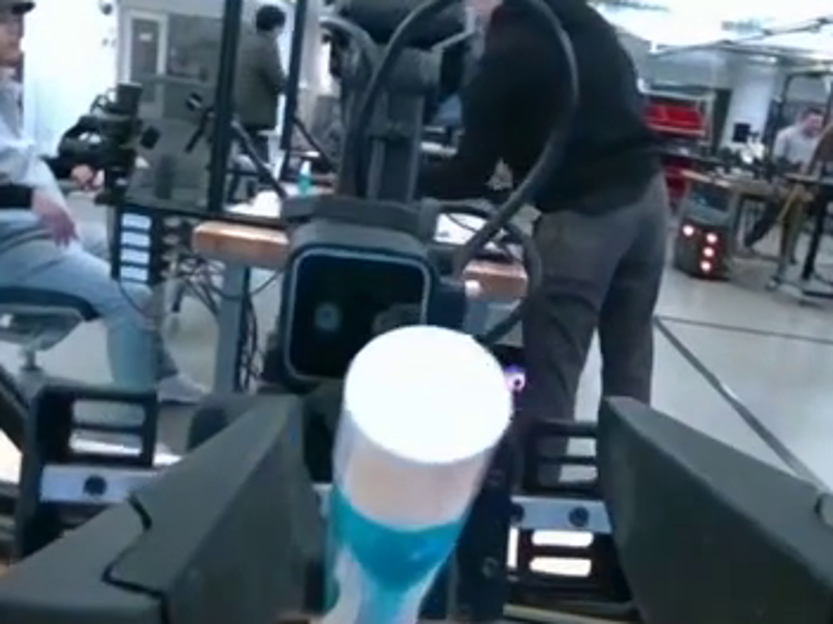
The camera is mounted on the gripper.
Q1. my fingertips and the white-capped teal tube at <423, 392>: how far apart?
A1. 0.3 in

